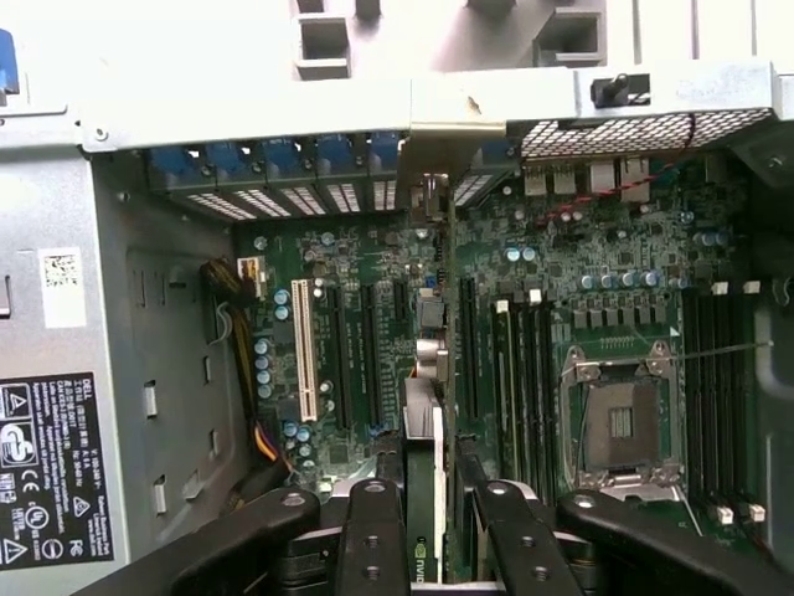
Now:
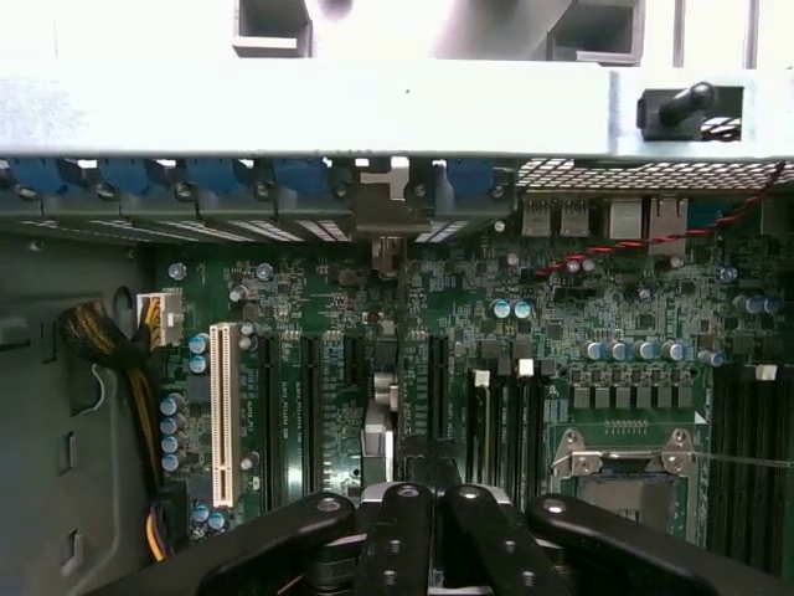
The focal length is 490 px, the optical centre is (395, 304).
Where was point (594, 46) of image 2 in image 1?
[570, 47]
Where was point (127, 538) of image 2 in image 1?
[237, 447]
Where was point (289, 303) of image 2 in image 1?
[348, 262]
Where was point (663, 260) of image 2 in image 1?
[635, 208]
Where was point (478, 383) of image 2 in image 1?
[499, 309]
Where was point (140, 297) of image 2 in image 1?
[240, 260]
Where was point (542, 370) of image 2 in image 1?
[548, 297]
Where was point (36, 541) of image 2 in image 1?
[197, 428]
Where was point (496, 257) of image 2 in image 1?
[506, 216]
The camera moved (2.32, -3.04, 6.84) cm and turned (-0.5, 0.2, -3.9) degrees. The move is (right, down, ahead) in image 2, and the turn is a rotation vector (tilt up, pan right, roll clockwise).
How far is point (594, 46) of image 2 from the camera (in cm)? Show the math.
Same point in image 1: (570, 47)
Lens distortion: small
Corrected for the turn = (570, 47) rotated by (0.5, -0.2, 3.9) degrees = (586, 54)
Parallax in x = 586 - 594 = -8 px, too small to triangulate
Estimated depth ≈ 23.8 cm
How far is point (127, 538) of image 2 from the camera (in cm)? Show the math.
Same point in image 1: (237, 447)
Lens distortion: small
Corrected for the turn = (237, 447) rotated by (0.5, -0.2, 3.9) degrees = (226, 431)
Parallax in y = 431 - 538 = -107 px
Pixels from centre = 431 - 304 = 127 px
Depth = (focal length * move down - pixels from centre * move ahead) / parallax = (490 * (-3.04) - 127 * 6.84) / (-107) = (-1489.6 - 868.68) / (-107) = -2358.28 / (-107) = 22.0 cm
